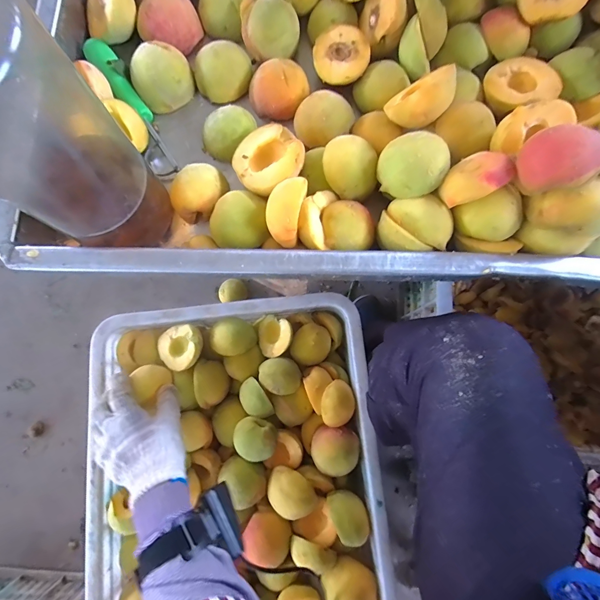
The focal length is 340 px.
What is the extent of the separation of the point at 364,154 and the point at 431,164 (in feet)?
0.21

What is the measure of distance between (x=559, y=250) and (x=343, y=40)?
11.59 inches

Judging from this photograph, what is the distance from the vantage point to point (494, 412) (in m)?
0.26

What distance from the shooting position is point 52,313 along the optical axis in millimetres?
755

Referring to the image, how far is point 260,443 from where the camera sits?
435 millimetres

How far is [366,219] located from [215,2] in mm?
304

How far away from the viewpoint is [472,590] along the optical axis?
27.4 centimetres

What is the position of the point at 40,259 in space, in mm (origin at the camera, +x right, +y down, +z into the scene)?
(-225, -35, 296)

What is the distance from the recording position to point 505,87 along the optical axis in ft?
1.12

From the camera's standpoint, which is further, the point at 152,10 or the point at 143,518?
the point at 152,10

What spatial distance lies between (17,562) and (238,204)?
866 millimetres

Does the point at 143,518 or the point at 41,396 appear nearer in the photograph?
the point at 143,518

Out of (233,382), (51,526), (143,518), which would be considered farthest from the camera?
(51,526)

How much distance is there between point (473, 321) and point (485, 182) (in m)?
0.11

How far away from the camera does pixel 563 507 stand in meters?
0.27

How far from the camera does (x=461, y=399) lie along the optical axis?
0.875 ft

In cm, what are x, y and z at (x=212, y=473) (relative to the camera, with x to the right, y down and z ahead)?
(-11.8, 23.4, 46.1)

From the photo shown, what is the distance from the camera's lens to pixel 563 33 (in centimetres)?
36.5

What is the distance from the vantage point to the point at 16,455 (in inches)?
28.02

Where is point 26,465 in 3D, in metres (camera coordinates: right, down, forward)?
(-0.572, 0.346, 0.713)

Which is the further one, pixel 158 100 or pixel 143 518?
pixel 158 100

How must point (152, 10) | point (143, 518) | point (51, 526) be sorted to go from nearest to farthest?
point (143, 518) < point (152, 10) < point (51, 526)

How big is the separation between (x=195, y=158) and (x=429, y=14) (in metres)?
0.27
